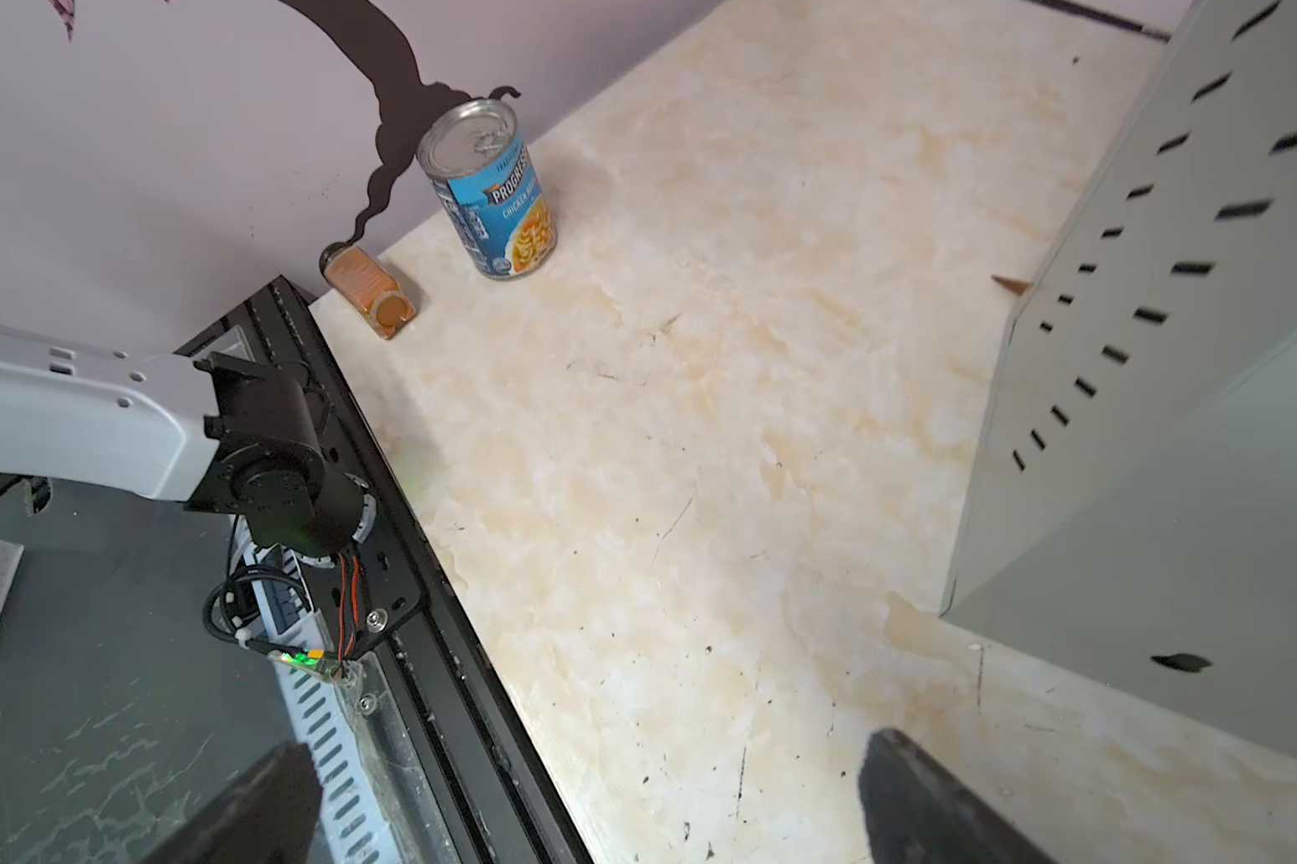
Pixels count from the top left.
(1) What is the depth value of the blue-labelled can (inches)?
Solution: 18
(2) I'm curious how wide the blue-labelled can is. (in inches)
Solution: 3
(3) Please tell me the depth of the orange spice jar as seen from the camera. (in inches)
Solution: 20
